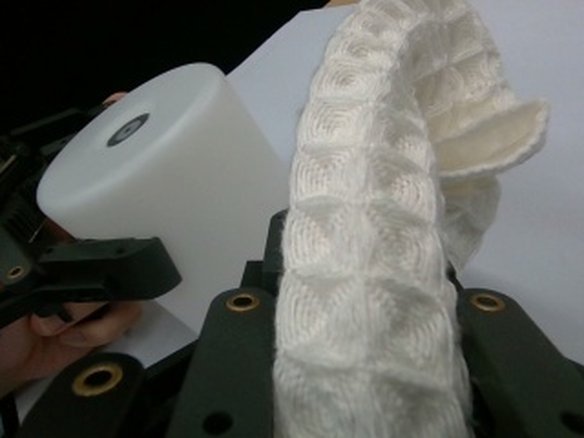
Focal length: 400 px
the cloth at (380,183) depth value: 6.9 cm
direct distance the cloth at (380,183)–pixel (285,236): 1.9 cm
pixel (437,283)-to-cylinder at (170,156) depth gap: 6.9 cm
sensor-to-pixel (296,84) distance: 40.6 cm
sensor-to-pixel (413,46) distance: 9.0 cm
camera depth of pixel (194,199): 14.3 cm
